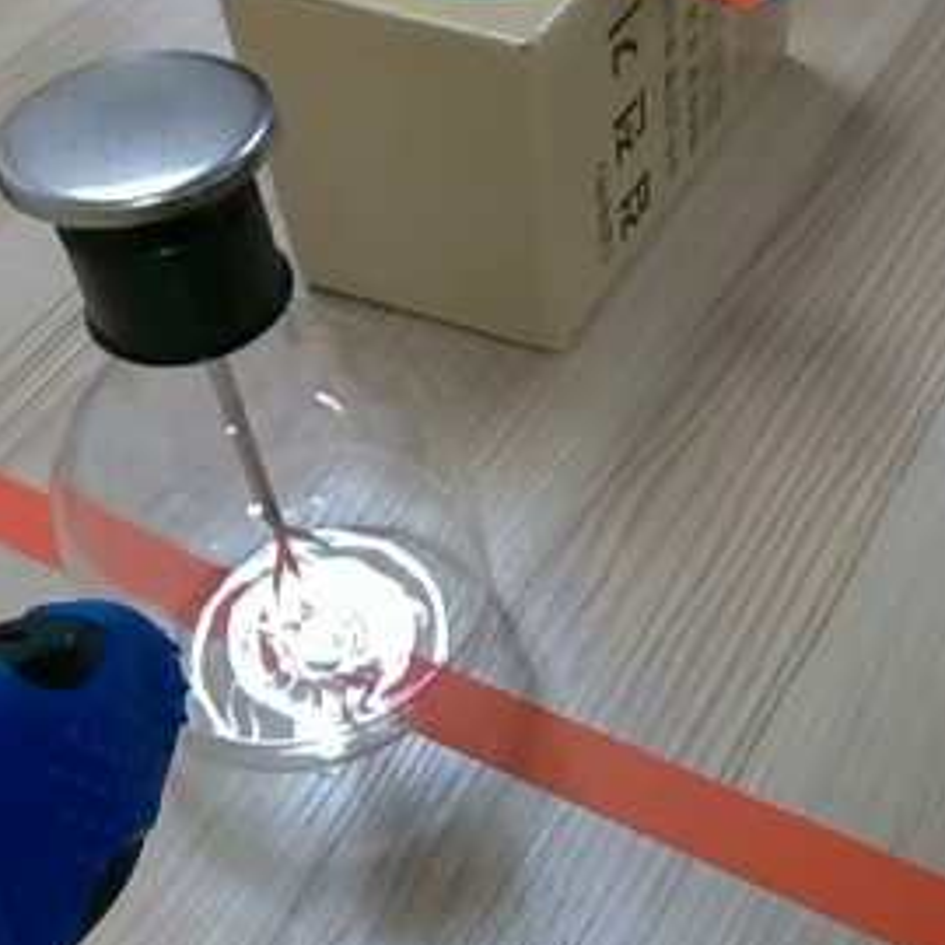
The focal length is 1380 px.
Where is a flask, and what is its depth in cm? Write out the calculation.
Position in the image: (253, 488)
Edge pixels: (47, 84), (377, 744)
Span in pixels = sqrt((377 - 47)**2 + (744 - 84)**2) = 738 px
Real span ~ 16.2 cm
Distance from the camera = focal length * real span / span in pixels = 1380 * 16.2 / 738 = 30.3 cm
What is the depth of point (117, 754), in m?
0.104
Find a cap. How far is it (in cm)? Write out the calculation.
Position in the image: (138, 155)
Edge pixels: (125, 59), (156, 362)
Span in pixels = sqrt((156 - 125)**2 + (362 - 59)**2) = 305 px
Real span ~ 5.4 cm
Distance from the camera = focal length * real span / span in pixels = 1380 * 5.4 / 305 = 24.4 cm
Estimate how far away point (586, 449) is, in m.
0.392
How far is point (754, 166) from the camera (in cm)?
46.2
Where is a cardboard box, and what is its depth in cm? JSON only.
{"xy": [481, 155], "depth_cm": 36.8}
